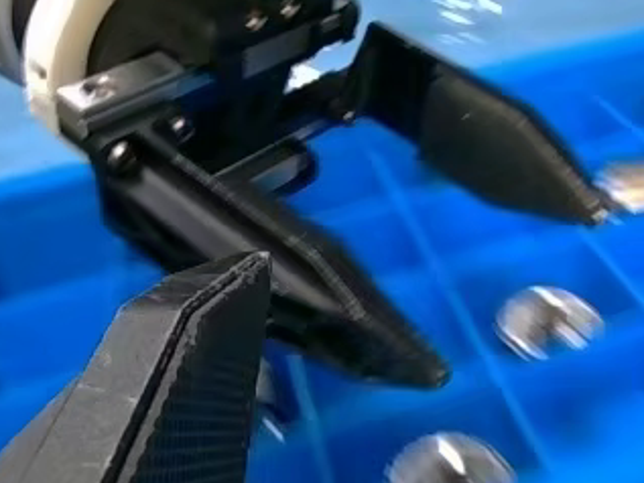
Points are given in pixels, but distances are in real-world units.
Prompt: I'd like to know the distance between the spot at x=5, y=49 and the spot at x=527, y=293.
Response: 0.170 m

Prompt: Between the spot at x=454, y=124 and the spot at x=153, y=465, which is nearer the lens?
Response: The spot at x=153, y=465

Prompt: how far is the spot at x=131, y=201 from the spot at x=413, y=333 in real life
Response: 0.066 m

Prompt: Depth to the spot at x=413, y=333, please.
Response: 0.133 m

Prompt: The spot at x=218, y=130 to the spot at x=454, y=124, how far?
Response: 0.055 m

